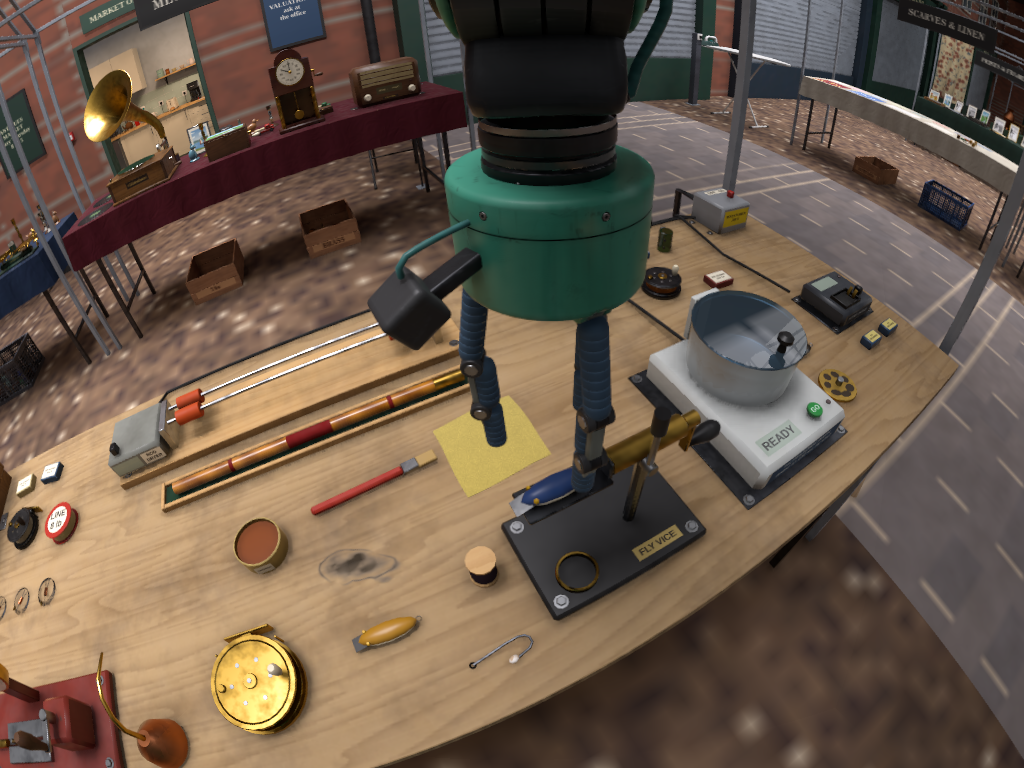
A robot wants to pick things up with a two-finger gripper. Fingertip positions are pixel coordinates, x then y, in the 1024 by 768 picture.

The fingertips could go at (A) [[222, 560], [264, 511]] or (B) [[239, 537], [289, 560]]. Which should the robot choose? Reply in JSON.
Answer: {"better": "B", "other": "slips"}

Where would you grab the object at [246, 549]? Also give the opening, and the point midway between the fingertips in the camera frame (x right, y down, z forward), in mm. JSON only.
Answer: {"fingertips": [[240, 573], [286, 523]], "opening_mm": 88, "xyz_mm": [-306, 202, 512]}

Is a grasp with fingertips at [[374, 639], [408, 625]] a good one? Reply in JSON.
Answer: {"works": false, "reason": "too_narrow"}

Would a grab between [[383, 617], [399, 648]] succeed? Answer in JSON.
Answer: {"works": true}

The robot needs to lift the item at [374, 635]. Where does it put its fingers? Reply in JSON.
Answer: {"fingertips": [[378, 618], [391, 652]]}

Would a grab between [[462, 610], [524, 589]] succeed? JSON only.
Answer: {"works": false, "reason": "misses"}

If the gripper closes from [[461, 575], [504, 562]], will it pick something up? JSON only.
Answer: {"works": true}

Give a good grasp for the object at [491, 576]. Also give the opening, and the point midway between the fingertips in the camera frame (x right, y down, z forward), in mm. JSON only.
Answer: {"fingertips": [[460, 578], [506, 564]], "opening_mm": 52, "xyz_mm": [-30, 199, 482]}

